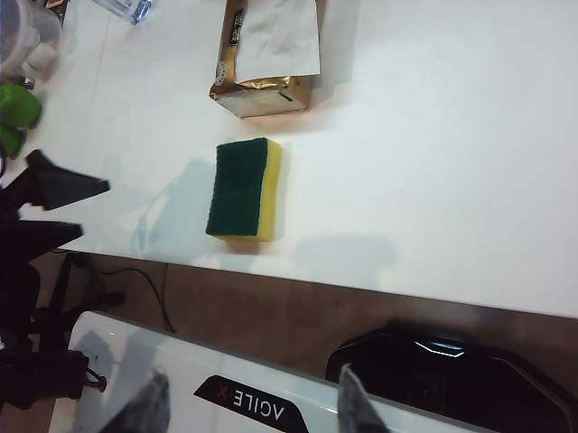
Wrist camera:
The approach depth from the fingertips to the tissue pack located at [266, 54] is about 14.2 inches.
